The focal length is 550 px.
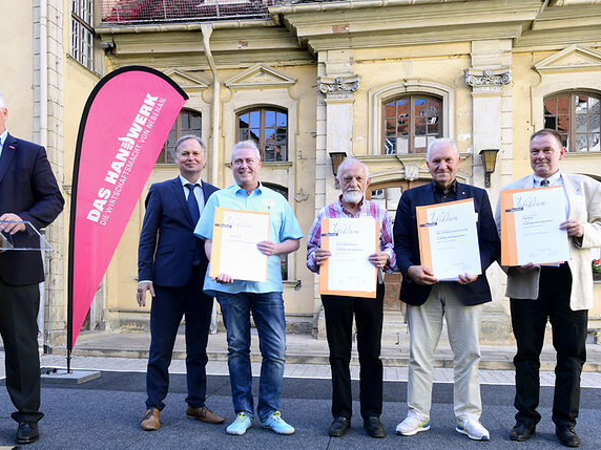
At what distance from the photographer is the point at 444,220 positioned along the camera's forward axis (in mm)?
3684

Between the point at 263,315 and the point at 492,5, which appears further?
the point at 492,5

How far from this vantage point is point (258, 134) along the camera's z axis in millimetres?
11505

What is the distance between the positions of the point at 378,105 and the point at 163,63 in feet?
15.3

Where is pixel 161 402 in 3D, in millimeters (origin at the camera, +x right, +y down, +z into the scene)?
(-1001, 1277, 3866)

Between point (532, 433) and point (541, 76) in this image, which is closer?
point (532, 433)

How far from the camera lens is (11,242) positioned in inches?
122

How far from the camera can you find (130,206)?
619cm

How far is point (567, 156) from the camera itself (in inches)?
414

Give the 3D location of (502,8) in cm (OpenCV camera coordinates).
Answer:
(353, -379, 996)

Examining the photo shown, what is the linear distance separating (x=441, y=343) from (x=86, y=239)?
20.7 feet

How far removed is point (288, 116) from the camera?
11234 millimetres

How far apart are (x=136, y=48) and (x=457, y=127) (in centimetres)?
672

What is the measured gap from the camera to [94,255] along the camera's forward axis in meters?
6.03

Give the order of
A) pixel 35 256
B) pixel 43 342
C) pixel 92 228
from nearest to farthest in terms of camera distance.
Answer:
pixel 35 256 < pixel 92 228 < pixel 43 342

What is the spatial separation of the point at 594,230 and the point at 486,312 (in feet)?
21.4

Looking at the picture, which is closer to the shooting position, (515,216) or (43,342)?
(515,216)

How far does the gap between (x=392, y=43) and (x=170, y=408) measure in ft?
27.3

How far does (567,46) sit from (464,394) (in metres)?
8.95

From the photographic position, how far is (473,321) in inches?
147

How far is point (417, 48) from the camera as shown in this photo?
10.5 m

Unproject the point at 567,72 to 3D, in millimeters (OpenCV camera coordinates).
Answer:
(4965, -2828, 10603)

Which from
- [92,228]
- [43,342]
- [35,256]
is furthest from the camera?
[43,342]
